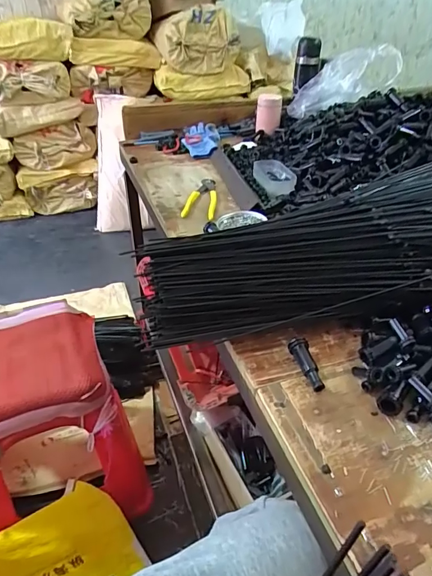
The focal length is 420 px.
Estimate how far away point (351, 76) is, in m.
1.011
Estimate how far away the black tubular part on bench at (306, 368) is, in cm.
48.8
